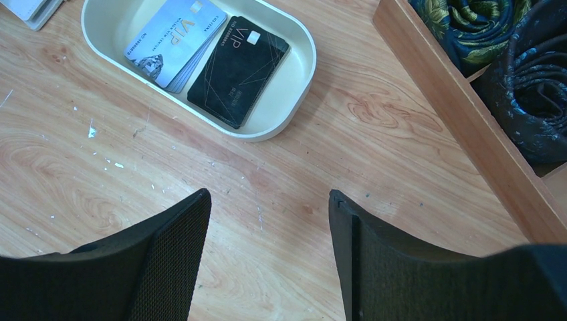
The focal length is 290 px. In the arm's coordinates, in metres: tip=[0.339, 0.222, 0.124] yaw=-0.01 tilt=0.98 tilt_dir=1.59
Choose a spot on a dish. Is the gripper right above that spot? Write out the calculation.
Dish: at (301, 71)
Spot straight below the gripper: (280, 195)
Gap right in the picture ≈ 0.019 m
Gap up in the picture ≈ 0.107 m
Picture right, in the arm's axes = (cos(yaw), sin(yaw)) = (cos(-0.01), sin(-0.01)) = (1.000, -0.010)
Picture up, in the arm's axes = (-sin(yaw), cos(yaw)) = (0.010, 1.000)
Move = gap right * picture right + gap up * picture up = 0.019 * (1.000, -0.010) + 0.107 * (0.010, 1.000) = (0.020, 0.107) m
Goal = tip + move = (0.339, 0.222) + (0.020, 0.107) = (0.359, 0.329) m
Length of the move = sqrt(0.020^2 + 0.107^2) = 0.109 m
Lined up (within 0.02 m)? 0.109 >= 0.02, so no
